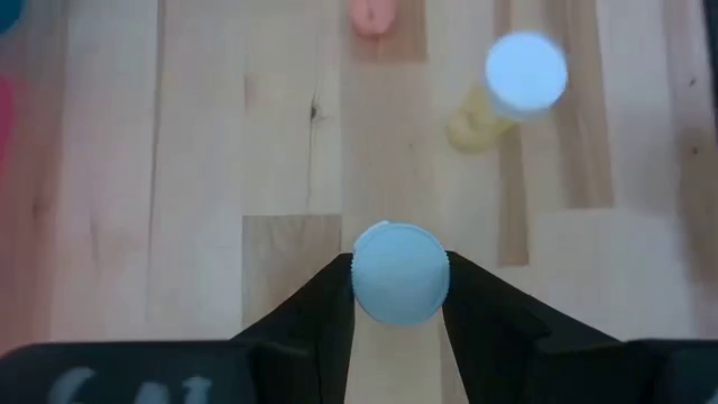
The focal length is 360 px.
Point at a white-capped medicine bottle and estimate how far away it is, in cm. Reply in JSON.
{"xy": [401, 273], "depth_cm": 10.0}
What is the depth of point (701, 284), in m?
0.169
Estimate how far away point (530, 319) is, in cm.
6.4
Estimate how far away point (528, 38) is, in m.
0.116
